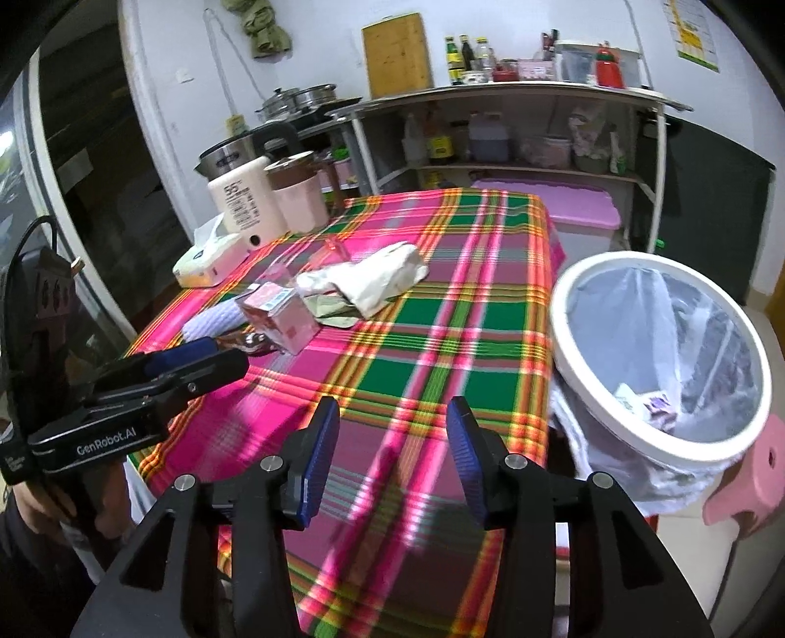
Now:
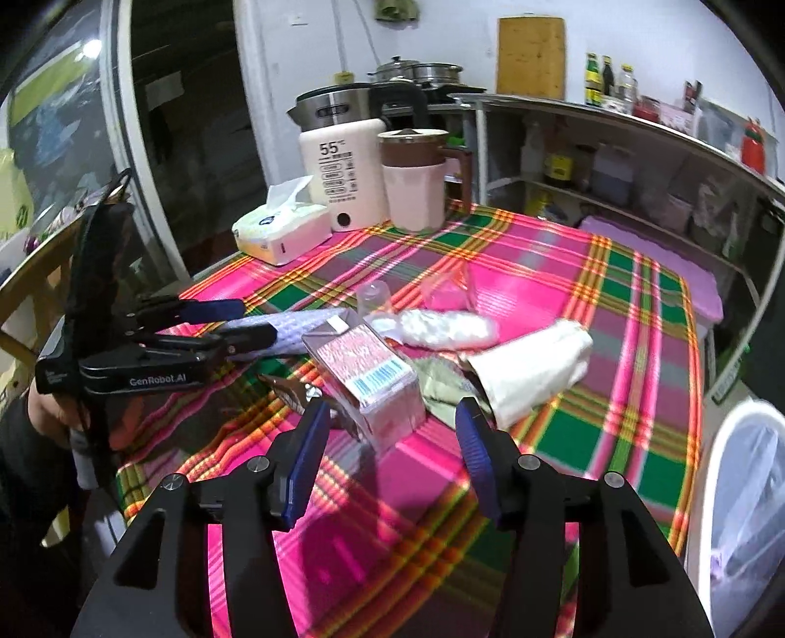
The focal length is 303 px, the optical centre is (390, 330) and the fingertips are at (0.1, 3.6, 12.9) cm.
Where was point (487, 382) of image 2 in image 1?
[345, 289]
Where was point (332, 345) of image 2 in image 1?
[252, 296]
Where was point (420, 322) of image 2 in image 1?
[308, 278]
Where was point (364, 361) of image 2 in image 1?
[270, 296]
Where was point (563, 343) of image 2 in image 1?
[393, 254]
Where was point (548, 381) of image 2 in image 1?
[389, 279]
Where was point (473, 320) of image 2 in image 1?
[341, 265]
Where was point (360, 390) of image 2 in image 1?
[267, 307]
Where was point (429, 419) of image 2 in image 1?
[323, 328]
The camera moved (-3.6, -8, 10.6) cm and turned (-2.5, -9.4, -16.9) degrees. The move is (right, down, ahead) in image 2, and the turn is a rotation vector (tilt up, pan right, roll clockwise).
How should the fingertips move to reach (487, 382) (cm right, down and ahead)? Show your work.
Same point in image 1: (345, 289)
Lens distortion: small
With the camera's turn undone = (345, 289) rotated by (2.5, 9.4, 16.9) degrees = (410, 272)
Shift in y = 272 − 382 = -110 px
Pixels from centre = 272 − 330 = -58 px
Depth = (focal length × move down − pixels from centre × move ahead) / shift = (303 × (-8) − (-58) × 10.6) / (-110) = (-2424 − (-614.8)) / (-110) = -1809.2 / (-110) = 16.4 cm
Right of the camera ≈ 5.6 cm
Down from the camera ≈ 2.9 cm
Offset = (right, down, depth) − fingertips = (5.6, 2.9, 16.4) − (0.1, 3.6, 12.9) = (5.5, -0.7, 3.5) cm
Between the fingers? no
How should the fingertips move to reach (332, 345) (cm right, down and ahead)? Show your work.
Same point in image 1: (252, 296)
Lens distortion: too large to triangulate
Depth by eye ≈ 16.6 cm
Right of the camera = (x − centre x) × depth / focal length = (332 − 390) × 16.6 / 303 = -3.2 cm
Down from the camera = (y − centre y) × depth / focal length = (345 − 330) × 16.6 / 303 = 0.8 cm
Offset = (right, down, depth) − fingertips = (-3.2, 0.8, 16.6) − (0.1, 3.6, 12.9) = (-3.3, -2.8, 3.7) cm
Between the fingers? no
